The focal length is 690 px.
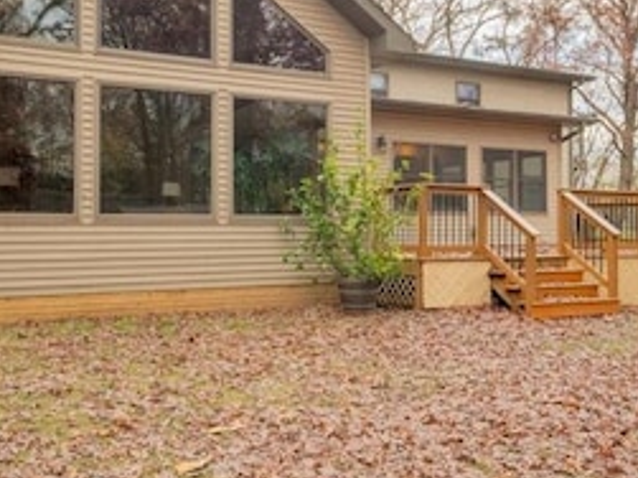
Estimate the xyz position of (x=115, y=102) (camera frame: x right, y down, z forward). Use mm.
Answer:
(-2527, -1693, 8303)

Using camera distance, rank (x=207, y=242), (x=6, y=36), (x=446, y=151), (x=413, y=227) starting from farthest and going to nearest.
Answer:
(x=446, y=151) > (x=413, y=227) > (x=207, y=242) > (x=6, y=36)

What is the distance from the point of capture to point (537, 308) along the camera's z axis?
936cm

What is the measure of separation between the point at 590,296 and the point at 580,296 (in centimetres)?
16

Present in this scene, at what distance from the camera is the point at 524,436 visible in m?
4.62

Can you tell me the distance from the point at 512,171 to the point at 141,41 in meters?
10.3

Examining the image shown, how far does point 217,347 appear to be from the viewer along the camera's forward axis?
6.94 meters

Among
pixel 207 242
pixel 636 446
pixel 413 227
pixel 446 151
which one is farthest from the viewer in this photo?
pixel 446 151

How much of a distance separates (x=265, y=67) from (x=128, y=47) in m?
1.90

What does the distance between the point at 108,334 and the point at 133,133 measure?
258 centimetres

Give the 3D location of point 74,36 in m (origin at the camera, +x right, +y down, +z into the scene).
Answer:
(-2.95, -2.44, 8.02)

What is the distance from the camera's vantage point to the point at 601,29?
2205 cm

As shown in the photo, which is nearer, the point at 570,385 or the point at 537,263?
the point at 570,385

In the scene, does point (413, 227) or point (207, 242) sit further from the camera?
point (413, 227)

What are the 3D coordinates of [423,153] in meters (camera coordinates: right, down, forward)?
(2.20, -1.87, 14.95)

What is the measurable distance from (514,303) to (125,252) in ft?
17.4

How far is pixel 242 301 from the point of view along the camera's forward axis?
9220 mm

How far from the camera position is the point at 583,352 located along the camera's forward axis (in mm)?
7312

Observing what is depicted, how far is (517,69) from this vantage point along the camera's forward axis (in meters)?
16.8

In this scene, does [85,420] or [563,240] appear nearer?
[85,420]

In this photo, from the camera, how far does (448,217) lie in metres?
10.5

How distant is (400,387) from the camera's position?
224 inches

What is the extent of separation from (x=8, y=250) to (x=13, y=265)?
19cm
